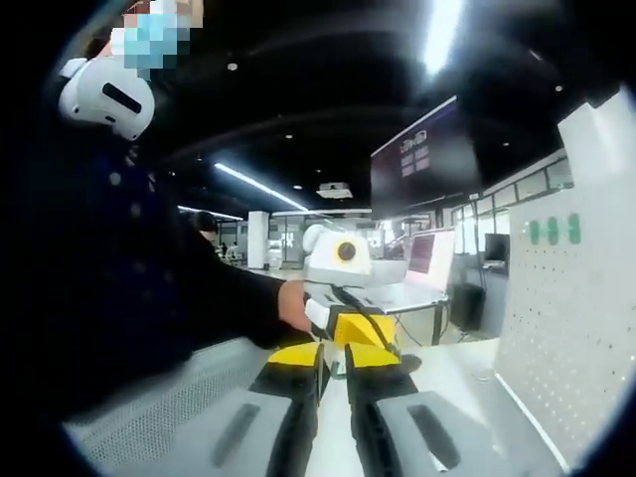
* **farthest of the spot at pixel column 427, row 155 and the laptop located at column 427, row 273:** laptop located at column 427, row 273
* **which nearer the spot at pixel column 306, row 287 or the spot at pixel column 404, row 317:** spot at pixel column 306, row 287
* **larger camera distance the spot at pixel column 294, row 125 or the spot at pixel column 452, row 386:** spot at pixel column 294, row 125
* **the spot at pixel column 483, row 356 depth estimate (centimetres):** 39
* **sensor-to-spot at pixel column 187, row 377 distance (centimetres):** 17
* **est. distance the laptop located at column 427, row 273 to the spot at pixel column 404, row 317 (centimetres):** 254
